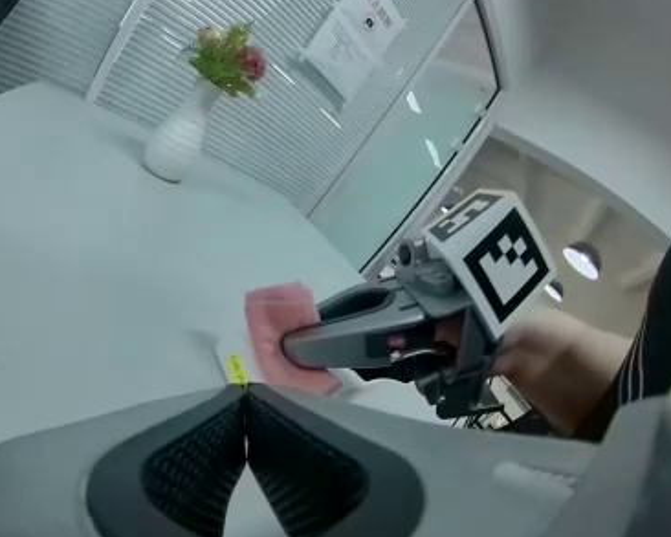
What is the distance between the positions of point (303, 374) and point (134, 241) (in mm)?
225

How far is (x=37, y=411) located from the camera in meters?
0.079

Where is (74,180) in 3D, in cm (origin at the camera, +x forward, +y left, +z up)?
(23.2, 31.8, 11.0)

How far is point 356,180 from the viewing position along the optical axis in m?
1.601

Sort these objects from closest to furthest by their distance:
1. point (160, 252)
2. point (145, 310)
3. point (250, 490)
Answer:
1. point (250, 490)
2. point (145, 310)
3. point (160, 252)

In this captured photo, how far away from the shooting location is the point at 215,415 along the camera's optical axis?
0.257ft

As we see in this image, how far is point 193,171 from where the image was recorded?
0.603m

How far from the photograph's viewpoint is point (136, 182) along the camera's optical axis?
0.348 metres

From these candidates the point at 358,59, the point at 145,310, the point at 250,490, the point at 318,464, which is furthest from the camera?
the point at 358,59

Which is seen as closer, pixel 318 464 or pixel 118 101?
pixel 318 464

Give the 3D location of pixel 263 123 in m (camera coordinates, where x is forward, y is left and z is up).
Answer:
(0.966, 0.258, 0.568)

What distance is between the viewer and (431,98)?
160.2cm

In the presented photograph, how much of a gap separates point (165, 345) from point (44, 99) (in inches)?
26.67

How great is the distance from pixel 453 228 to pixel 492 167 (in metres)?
4.890

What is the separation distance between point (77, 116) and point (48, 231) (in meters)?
0.486

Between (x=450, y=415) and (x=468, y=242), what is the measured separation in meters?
0.136

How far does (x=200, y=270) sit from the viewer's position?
29.8 centimetres

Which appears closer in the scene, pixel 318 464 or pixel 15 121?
pixel 318 464

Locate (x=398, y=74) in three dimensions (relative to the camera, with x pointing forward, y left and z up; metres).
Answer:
(1.230, -0.364, 0.944)

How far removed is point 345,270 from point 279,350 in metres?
0.616

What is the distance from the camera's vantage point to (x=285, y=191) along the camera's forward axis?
4.106 ft

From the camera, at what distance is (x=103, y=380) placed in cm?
12.3

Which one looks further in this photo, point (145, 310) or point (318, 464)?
point (145, 310)
